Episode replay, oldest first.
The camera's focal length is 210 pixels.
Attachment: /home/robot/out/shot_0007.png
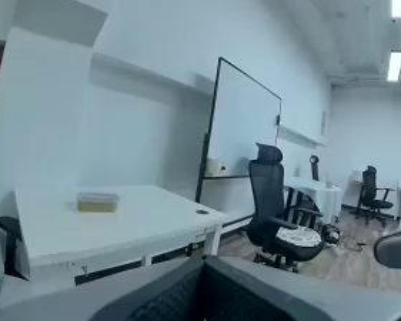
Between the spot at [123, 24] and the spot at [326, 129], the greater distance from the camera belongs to the spot at [326, 129].
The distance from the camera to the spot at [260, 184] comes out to 1.64 metres.
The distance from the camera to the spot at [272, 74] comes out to 2.36 metres.
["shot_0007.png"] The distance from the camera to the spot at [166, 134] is 1.58 metres.
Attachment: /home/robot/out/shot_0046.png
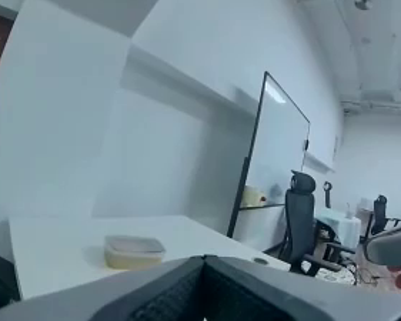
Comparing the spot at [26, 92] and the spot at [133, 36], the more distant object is the spot at [133, 36].
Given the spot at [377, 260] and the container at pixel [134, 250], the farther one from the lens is the container at pixel [134, 250].
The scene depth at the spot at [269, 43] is 1.57 metres.
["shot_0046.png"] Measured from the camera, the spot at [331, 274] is 1.25 metres away.
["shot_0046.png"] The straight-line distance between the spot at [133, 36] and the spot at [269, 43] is 1.23 metres.
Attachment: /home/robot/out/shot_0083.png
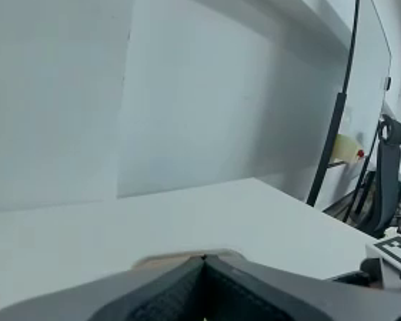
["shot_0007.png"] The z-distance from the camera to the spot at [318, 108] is 3.96 metres.
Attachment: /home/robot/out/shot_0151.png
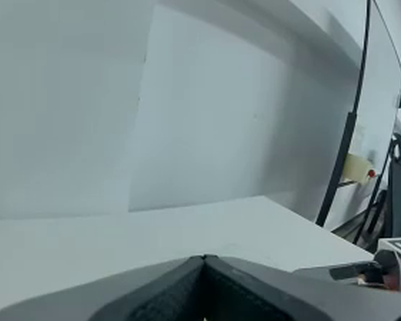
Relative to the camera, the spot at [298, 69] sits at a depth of 0.95 metres.
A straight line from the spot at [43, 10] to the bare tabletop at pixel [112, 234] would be 0.44 metres long.
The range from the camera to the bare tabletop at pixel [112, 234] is 0.39 metres.
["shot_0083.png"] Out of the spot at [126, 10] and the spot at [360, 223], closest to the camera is the spot at [126, 10].
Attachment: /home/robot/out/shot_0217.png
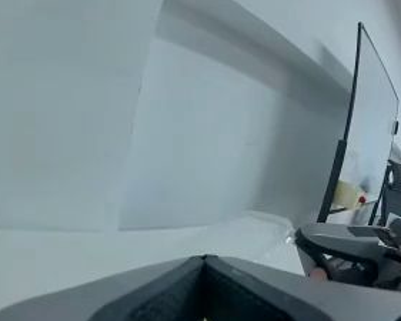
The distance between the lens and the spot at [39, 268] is 0.30 metres.
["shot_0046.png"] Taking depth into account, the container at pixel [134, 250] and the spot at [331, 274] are 1.40 metres apart.
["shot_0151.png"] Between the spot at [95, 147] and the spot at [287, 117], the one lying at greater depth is the spot at [287, 117].
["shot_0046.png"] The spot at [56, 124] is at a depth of 0.61 metres.
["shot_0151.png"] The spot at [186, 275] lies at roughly 0.09 metres from the camera.
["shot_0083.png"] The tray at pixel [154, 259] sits 0.26 metres from the camera.
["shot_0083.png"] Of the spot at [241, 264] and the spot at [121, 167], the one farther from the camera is the spot at [121, 167].
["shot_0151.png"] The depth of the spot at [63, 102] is 0.35 metres.
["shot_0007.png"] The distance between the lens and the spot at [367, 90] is 4.24 metres.
